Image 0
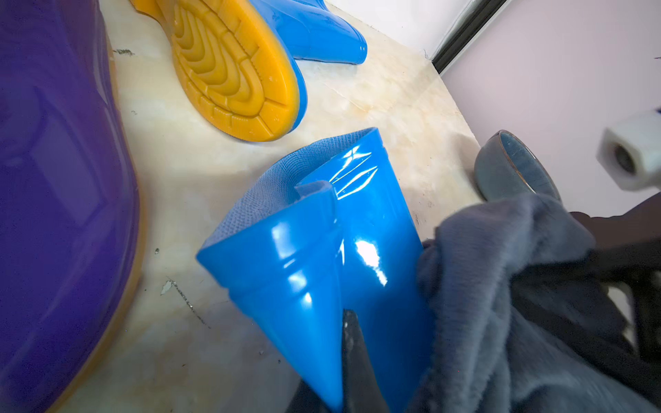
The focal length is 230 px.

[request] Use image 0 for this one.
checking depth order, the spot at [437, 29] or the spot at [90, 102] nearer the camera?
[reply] the spot at [90, 102]
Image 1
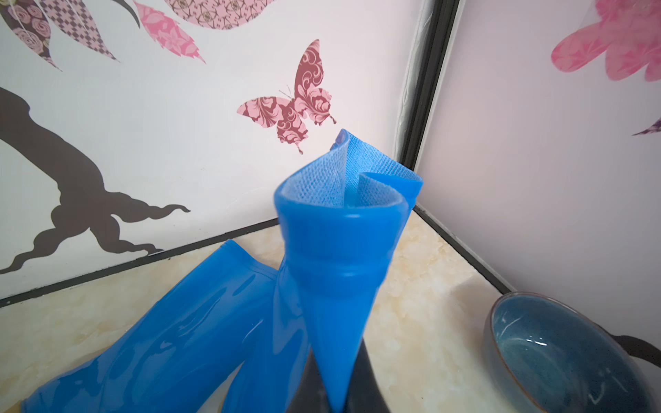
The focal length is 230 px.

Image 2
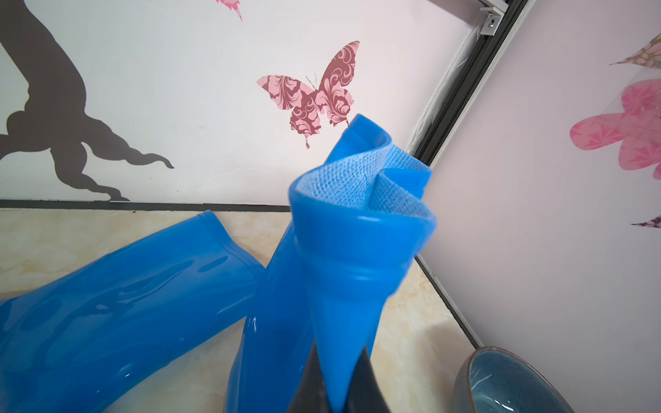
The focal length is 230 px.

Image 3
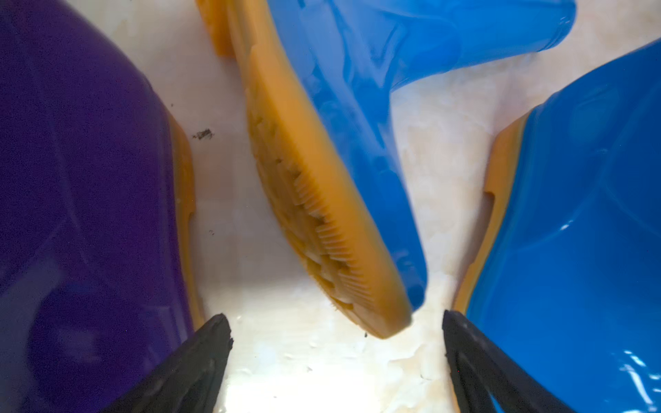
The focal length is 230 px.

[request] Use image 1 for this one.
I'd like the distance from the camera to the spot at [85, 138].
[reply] 32.5 cm
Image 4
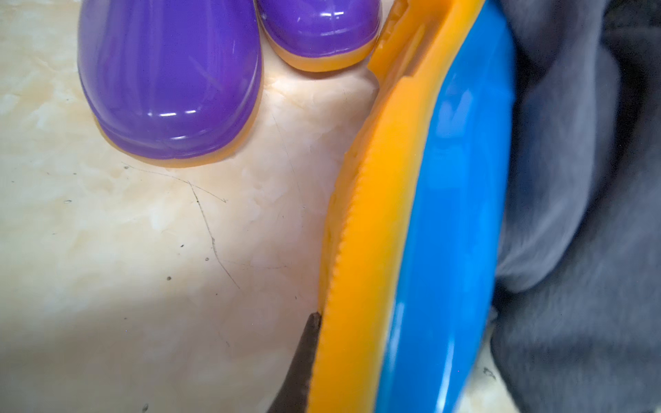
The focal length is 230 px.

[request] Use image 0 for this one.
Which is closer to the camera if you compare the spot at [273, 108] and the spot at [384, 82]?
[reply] the spot at [273, 108]
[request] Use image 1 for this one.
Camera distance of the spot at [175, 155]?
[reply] 38.1 cm
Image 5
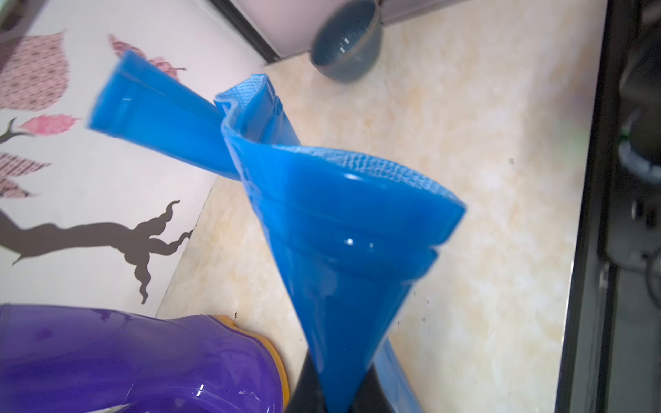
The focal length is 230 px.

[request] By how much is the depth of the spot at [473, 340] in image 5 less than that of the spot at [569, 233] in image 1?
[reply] 12.9 cm
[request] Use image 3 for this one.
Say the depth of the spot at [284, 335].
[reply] 14.2 cm
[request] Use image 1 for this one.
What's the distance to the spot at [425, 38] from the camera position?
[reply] 47.8 cm
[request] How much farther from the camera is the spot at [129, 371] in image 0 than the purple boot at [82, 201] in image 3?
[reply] 3.5 cm
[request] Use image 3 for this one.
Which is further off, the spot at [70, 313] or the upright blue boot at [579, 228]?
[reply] the upright blue boot at [579, 228]
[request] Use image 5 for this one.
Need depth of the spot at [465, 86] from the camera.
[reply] 31.0 cm
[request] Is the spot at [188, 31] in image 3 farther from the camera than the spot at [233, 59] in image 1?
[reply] no
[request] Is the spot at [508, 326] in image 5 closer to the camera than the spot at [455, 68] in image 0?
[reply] yes
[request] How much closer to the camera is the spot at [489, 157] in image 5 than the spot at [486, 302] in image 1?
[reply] 9.2 cm
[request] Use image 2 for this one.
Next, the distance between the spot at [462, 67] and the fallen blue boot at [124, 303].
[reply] 64.2 cm
